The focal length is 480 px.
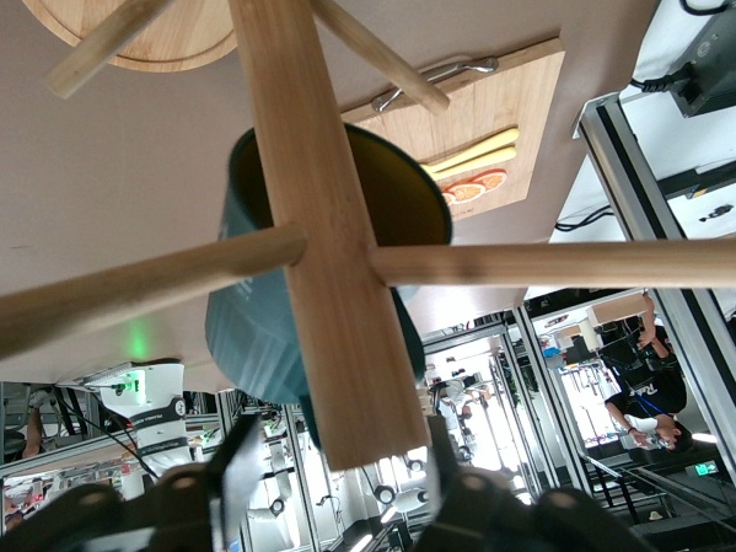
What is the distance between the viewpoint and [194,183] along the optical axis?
49.8 cm

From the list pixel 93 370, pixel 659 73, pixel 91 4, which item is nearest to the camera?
pixel 91 4

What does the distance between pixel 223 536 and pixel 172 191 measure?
47.0 cm

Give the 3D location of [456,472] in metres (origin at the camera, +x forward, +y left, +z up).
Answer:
(0.121, -0.023, -0.050)

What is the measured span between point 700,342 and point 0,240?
0.729 m

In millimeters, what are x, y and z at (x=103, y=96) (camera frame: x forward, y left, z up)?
(361, 201, 137)

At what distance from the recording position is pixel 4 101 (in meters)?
0.343

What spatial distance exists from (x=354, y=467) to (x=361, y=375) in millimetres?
19

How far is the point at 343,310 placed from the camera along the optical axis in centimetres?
10.7

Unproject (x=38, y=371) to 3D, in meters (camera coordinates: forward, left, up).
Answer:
(1.002, 0.696, -0.203)

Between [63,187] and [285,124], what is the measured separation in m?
0.424

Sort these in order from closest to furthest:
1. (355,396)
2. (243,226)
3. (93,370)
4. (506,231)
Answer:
(355,396)
(243,226)
(506,231)
(93,370)

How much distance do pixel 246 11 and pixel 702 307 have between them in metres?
0.509

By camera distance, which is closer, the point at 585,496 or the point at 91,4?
the point at 585,496

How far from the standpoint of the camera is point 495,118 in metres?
0.498

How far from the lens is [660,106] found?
60.5cm

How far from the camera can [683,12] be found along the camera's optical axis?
1.487 ft

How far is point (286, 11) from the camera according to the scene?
0.134m

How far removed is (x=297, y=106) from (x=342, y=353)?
6.5 centimetres

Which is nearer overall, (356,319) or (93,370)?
(356,319)

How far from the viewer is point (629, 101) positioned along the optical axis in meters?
0.575

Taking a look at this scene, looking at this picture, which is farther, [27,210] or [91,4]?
[27,210]

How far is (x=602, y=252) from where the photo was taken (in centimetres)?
9.4
